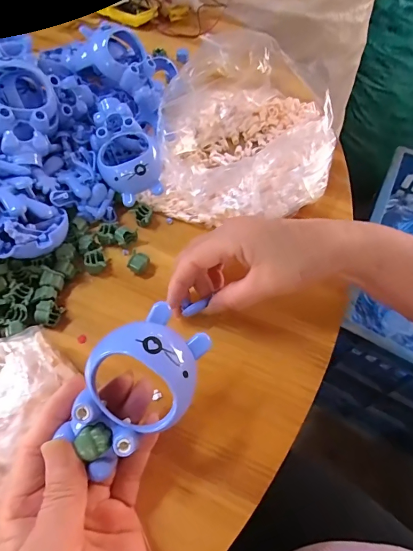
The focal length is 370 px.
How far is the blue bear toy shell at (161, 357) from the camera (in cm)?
19.5
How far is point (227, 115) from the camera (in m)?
0.337
